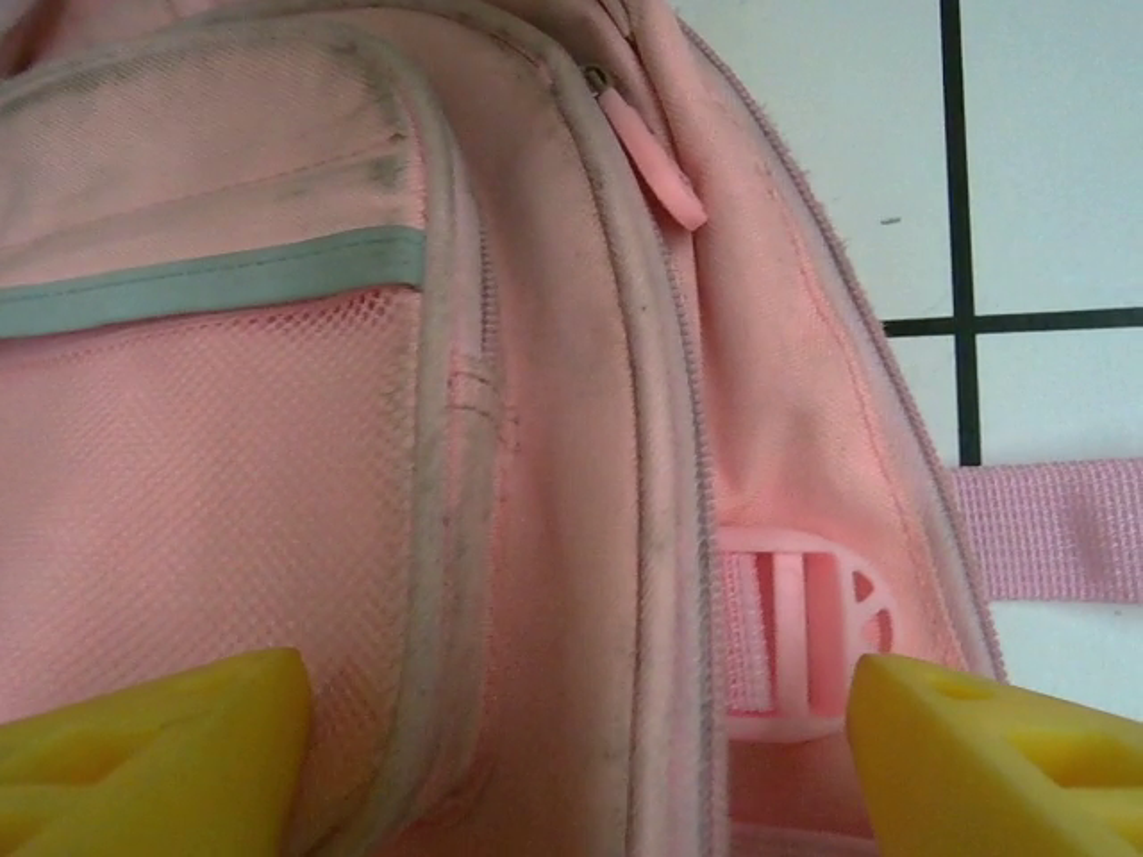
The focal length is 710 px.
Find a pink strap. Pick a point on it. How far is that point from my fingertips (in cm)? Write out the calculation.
Where the fingertips would meet: at (578, 689), depth ~ 9.4 cm
Pink strap: at (1054, 527), depth ~ 13.2 cm
Forward = object depth - fingertip depth = 13.2 - 9.4 = 3.8 cm
Right of the fingertips ~ 9.0 cm
Down from the fingertips ~ -1.6 cm
Straight-line distance = sqrt(forward**2 + right**2 + down**2) = sqrt(3.8**2 + 9.0**2 + (-1.6)**2) = 9.9 cm
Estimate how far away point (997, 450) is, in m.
0.14
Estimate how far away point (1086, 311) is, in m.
0.14
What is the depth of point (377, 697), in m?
0.10
